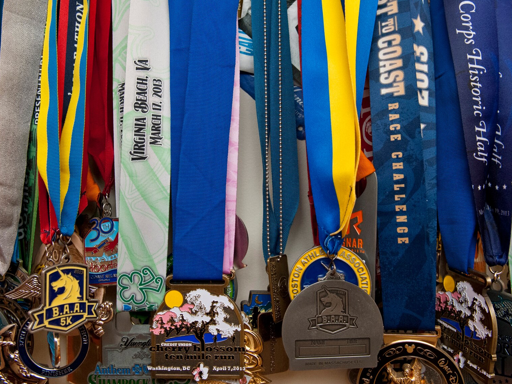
1. Give me the depth of the hanging race medal at <320, 270>.
34.3 centimeters
2. How much distance lies between the round silver medal at <331, 327> and the spot at <164, 187>, point to point?
15.9 centimeters
3. At what distance from the camera does the spot at <164, 187> appear?
36.0 centimeters
4. Please tell me the depth of the round silver medal at <331, 327> as seen from the camera.
32.7 centimeters
5. How far does the spot at <320, 317> lie from the point of view of this shot?
32.6 centimeters
6. How far is the spot at <379, 43> from where the picture was taken?
36.4 centimeters
